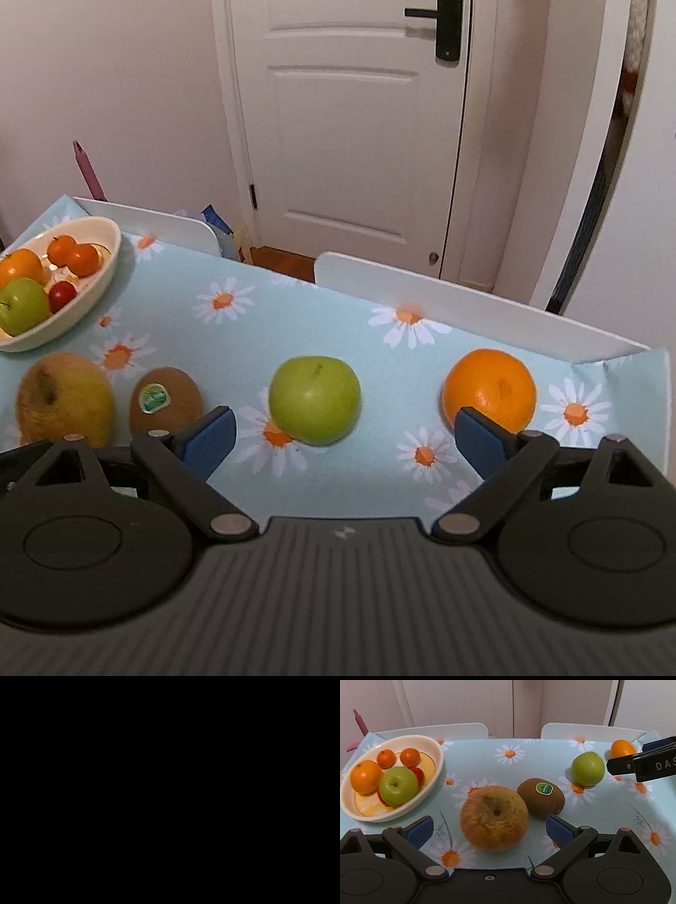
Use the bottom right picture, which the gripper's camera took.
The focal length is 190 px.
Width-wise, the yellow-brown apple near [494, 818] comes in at 0.068 m.
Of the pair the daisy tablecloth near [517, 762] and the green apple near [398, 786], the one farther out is the daisy tablecloth.
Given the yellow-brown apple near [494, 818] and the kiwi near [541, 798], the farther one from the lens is the kiwi.
